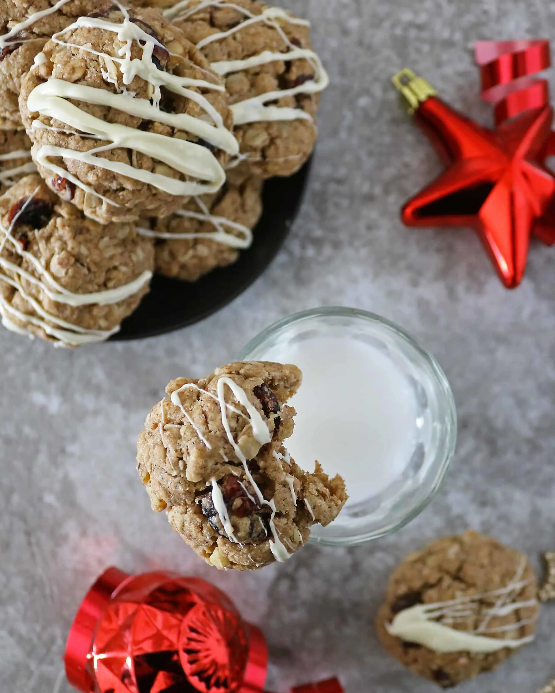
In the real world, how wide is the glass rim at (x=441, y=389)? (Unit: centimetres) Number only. 8
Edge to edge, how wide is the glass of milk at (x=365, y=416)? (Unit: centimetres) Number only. 8
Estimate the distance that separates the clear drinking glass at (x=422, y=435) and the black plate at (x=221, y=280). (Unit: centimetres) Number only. 9
